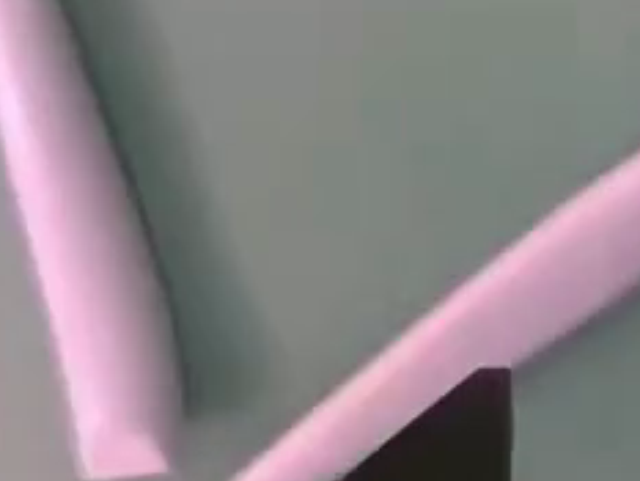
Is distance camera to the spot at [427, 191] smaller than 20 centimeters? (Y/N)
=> Y.
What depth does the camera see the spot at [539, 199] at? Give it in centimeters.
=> 12.1 centimeters.
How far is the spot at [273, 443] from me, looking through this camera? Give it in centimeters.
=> 14.0 centimeters.
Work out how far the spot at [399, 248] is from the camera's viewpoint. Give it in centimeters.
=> 12.8 centimeters.
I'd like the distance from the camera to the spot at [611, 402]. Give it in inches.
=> 4.9 inches.
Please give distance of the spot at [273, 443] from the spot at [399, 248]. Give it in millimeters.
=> 37 millimeters.
